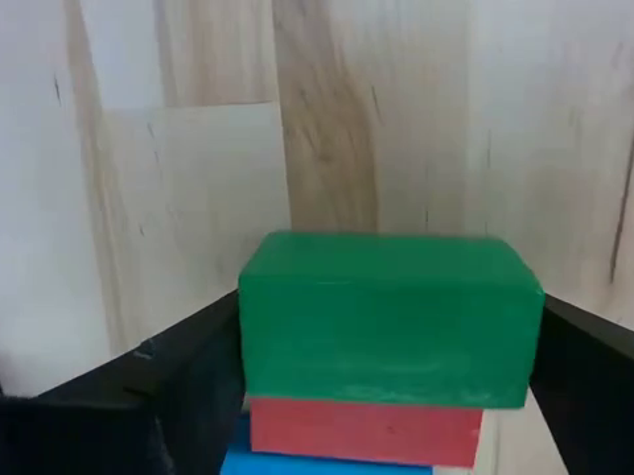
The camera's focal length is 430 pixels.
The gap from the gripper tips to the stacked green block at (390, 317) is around 2.4cm.
